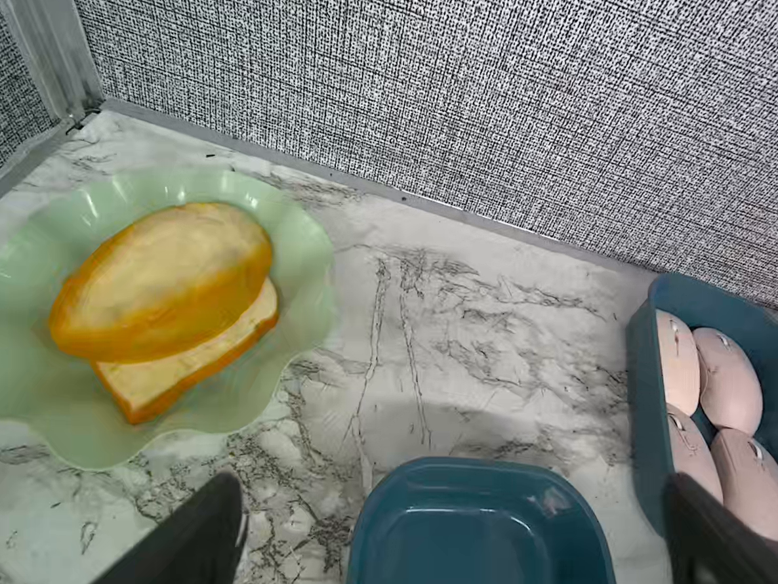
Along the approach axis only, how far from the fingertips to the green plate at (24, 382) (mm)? 141
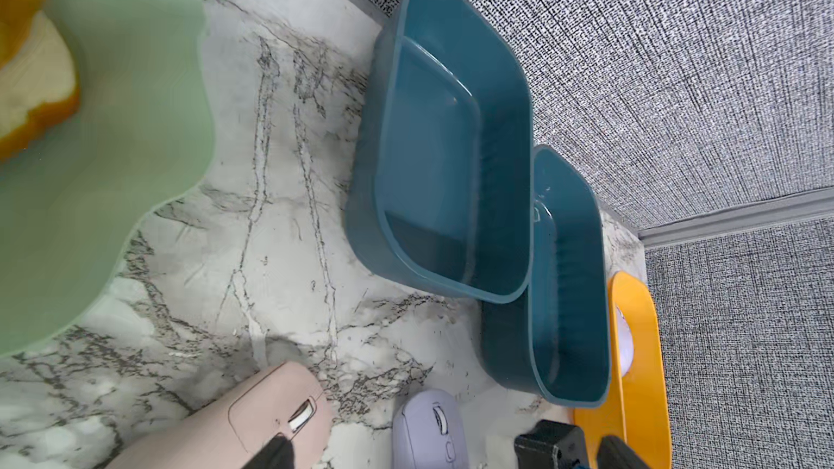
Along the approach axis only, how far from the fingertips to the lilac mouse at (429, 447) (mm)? 102
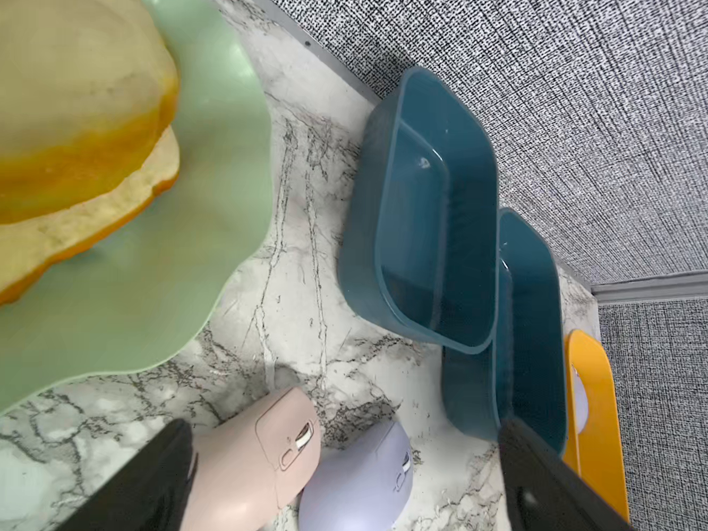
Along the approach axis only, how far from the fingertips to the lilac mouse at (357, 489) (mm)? 83
